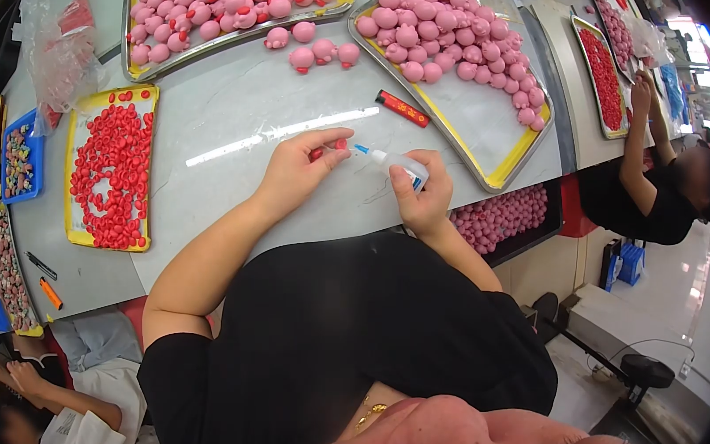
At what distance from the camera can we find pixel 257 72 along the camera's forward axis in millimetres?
308

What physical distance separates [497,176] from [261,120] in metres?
0.37

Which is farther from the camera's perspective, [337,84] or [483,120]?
[483,120]

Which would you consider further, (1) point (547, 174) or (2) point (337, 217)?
(1) point (547, 174)

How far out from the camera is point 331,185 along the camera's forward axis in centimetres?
35.8

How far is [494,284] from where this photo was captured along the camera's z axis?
1.260 feet

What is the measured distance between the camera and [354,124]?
34.9 cm

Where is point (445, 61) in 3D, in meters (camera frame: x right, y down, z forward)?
(0.133, -0.233, 0.327)

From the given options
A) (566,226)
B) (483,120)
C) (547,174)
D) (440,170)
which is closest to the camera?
(440,170)

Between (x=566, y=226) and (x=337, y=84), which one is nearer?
(x=337, y=84)

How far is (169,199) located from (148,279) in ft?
0.45

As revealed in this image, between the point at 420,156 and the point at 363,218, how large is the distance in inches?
5.17

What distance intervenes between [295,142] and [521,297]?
1.94 meters

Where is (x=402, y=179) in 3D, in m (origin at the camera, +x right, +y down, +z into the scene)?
(0.050, -0.045, 0.280)

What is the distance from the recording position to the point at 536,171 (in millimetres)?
428

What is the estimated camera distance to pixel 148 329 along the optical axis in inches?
9.37

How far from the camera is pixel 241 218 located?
0.28 meters

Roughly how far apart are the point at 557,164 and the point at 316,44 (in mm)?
501

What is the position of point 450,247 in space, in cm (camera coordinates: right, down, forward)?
(12.7, 3.3, 34.3)

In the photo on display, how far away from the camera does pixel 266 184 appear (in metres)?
0.28

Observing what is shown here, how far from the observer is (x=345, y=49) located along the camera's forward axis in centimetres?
30.3

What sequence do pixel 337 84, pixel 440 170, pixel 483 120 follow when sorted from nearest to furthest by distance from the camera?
pixel 440 170 < pixel 337 84 < pixel 483 120

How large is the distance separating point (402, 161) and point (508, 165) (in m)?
0.23
